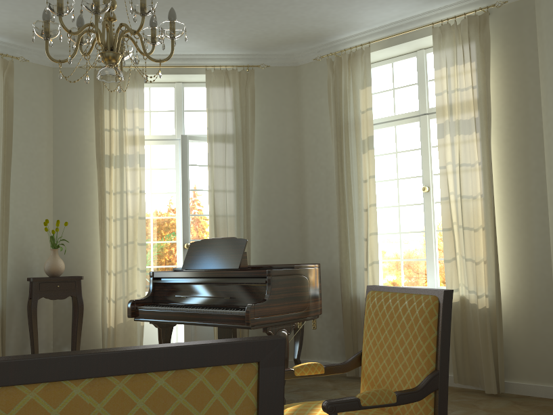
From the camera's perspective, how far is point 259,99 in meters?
7.00

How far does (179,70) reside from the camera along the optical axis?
6958 millimetres

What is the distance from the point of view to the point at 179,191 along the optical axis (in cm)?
713

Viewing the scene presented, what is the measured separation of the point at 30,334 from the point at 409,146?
4448mm

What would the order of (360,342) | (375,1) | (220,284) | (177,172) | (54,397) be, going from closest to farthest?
1. (54,397)
2. (220,284)
3. (375,1)
4. (360,342)
5. (177,172)

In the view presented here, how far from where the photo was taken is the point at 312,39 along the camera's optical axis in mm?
6529

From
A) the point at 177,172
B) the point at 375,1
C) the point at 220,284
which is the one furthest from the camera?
the point at 177,172

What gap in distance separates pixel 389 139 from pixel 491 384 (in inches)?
108

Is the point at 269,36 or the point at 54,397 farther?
the point at 269,36

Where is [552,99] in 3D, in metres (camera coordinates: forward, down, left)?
(5.07, -0.91, -2.32)

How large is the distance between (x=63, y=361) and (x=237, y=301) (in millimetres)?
3878

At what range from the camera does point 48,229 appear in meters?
6.65

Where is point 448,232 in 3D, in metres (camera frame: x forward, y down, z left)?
(5.56, 0.23, -1.59)

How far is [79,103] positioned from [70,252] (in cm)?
170

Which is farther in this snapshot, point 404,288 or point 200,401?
point 404,288

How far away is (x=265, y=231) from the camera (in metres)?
6.86

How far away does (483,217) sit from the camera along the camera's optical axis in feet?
17.5

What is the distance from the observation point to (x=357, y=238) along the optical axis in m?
6.24

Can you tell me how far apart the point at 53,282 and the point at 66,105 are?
2038 mm

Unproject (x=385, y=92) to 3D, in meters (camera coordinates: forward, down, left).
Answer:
(6.64, -1.27, -1.20)

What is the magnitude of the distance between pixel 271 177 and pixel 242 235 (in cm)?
77

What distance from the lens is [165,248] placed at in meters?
7.07

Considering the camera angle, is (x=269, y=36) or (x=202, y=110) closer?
(x=269, y=36)
